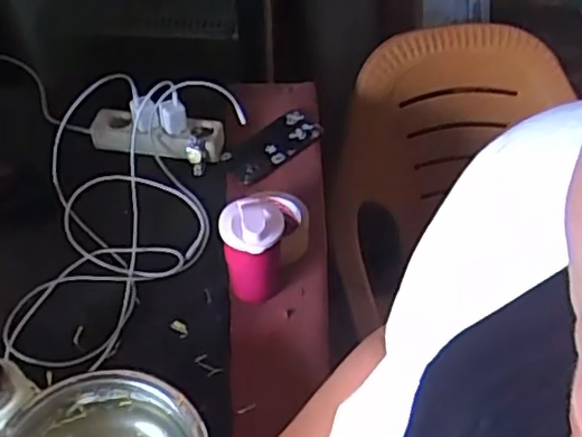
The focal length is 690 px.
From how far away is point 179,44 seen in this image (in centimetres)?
136.1

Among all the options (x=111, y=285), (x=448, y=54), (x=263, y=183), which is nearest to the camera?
(x=111, y=285)

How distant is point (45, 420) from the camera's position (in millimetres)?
767

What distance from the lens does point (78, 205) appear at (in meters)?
0.98

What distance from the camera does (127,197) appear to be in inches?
38.73

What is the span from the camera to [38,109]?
1205 millimetres

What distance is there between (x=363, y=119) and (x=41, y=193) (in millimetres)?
568

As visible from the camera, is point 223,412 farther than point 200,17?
No

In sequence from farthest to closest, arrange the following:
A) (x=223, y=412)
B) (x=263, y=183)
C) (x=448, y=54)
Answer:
(x=448, y=54) → (x=263, y=183) → (x=223, y=412)

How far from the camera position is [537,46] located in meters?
1.30

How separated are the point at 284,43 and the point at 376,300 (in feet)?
2.35

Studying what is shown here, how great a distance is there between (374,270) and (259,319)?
1.630ft

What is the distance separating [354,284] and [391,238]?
0.12m

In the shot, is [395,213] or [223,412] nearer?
[223,412]

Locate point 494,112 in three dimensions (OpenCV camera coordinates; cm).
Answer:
(39.7, -20.7, 133.1)

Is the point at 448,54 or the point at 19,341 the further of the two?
the point at 448,54

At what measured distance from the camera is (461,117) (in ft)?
4.32

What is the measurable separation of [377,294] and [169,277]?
539 mm

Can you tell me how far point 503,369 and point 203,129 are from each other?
0.86 m

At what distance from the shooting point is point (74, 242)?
962 millimetres

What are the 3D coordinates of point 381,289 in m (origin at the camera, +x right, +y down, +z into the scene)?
(0.178, 0.140, 1.352)

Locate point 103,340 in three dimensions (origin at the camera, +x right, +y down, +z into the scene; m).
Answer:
(-0.237, 0.153, 0.877)

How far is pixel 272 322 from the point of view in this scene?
0.89 m
